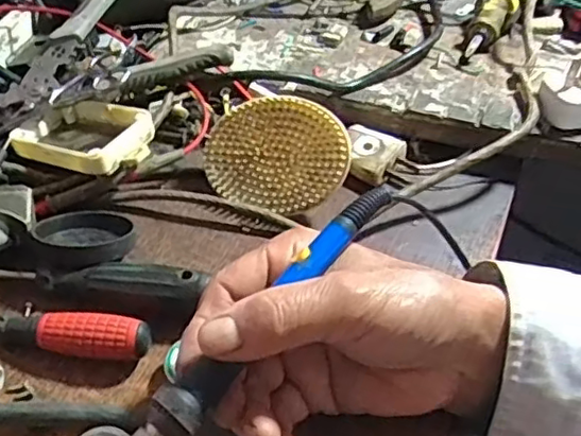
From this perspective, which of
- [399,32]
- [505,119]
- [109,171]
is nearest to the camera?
[109,171]

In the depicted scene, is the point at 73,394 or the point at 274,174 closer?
the point at 73,394

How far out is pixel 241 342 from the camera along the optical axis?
262mm

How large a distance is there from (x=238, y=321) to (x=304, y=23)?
371 mm

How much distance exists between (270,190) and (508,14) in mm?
258

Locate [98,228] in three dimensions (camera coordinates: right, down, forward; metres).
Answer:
(-0.121, 0.007, 0.403)

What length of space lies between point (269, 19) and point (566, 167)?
265 millimetres

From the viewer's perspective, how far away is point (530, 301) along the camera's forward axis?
0.310 meters

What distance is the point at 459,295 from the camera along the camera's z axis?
29.3 cm

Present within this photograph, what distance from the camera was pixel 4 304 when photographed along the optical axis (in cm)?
36.0

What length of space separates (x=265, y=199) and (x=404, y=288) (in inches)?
6.36

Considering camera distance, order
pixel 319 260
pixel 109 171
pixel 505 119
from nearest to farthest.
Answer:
pixel 319 260, pixel 109 171, pixel 505 119

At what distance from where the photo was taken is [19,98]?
1.504ft

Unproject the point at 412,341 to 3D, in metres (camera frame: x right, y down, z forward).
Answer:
(0.049, 0.050, 0.280)

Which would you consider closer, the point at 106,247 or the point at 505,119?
the point at 106,247

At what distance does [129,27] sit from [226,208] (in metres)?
0.219

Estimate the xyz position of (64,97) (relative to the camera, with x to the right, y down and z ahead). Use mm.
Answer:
(-159, -85, 449)

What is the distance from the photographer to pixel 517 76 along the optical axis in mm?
503

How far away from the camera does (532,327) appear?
0.986ft

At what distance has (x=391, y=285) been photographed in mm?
284

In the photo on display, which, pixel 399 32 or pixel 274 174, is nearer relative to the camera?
pixel 274 174

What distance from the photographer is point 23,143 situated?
1.396 ft

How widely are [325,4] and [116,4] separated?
0.182 m
